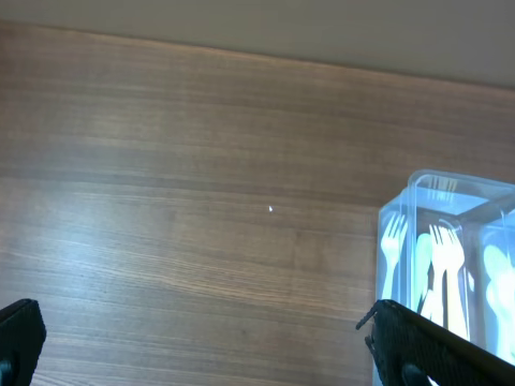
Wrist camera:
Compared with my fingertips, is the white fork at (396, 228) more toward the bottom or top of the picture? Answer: top
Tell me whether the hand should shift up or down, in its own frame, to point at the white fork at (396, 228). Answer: down
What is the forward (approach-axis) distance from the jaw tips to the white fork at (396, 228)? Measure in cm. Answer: 32.7 centimeters
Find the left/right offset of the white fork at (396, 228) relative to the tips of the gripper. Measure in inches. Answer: right by 9.8 inches
